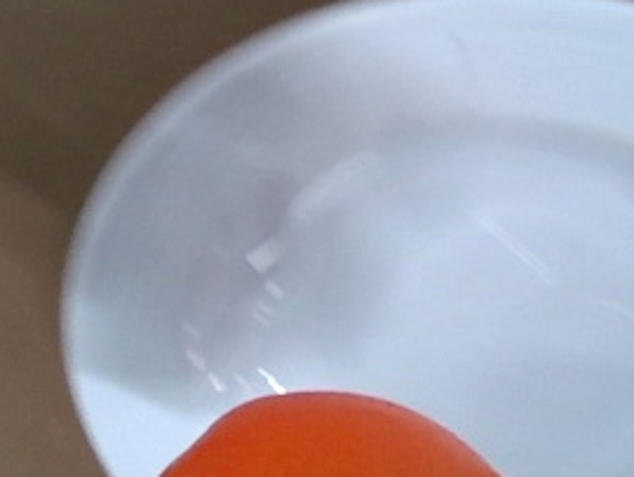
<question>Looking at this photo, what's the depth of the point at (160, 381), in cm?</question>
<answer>25.3 cm</answer>
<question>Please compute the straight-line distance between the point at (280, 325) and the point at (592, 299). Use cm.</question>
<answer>8.4 cm</answer>
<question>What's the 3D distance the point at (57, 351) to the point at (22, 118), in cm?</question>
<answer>7.7 cm</answer>
